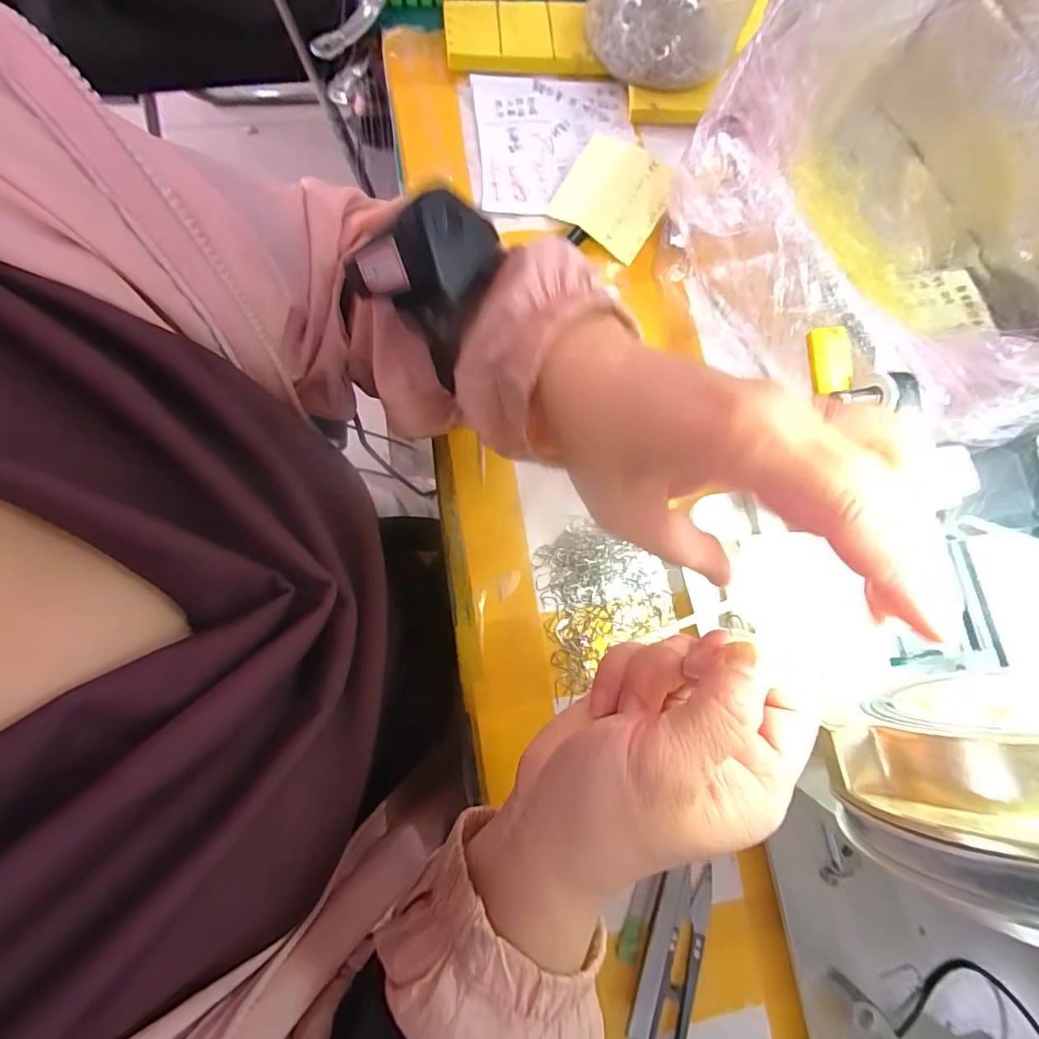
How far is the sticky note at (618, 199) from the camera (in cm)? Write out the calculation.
Edges: (644, 149), (588, 237)
Real size ~ 7.3 cm
Size in pixels = sqrt((644 - 588)**2 + (237 - 149)**2) = 104 px
Focal length ~ 500 px
Depth = focal length * real size / size in pixels = 500 * 7.3 / 104 = 35.1 cm
